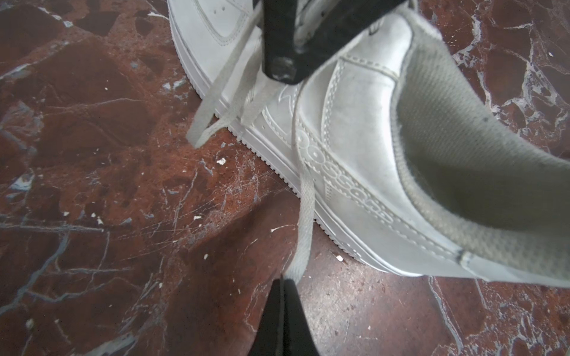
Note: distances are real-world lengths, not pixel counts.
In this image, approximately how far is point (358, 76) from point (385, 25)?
0.058 feet

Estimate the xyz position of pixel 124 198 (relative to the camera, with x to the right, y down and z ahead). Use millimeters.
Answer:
(-109, 13, 137)

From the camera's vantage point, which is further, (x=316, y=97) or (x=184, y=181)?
(x=184, y=181)

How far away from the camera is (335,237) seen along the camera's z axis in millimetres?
143

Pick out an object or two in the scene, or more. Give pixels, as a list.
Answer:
- lace strand (305,197)

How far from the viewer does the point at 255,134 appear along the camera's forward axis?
13.2cm

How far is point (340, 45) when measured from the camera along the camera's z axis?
0.227 ft

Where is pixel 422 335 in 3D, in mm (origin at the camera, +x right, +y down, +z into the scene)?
(104, 112, 151)

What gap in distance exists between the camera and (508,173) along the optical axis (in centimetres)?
9.0

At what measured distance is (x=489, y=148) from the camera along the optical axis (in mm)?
95

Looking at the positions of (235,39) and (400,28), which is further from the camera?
(235,39)

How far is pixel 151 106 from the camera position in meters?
0.15

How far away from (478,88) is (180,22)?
0.993 ft

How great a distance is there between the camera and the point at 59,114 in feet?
0.47

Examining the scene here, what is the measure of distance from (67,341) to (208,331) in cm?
7.8

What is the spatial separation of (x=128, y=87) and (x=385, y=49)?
0.18m

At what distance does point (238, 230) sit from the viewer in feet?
0.48

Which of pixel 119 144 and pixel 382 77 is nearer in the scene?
pixel 382 77
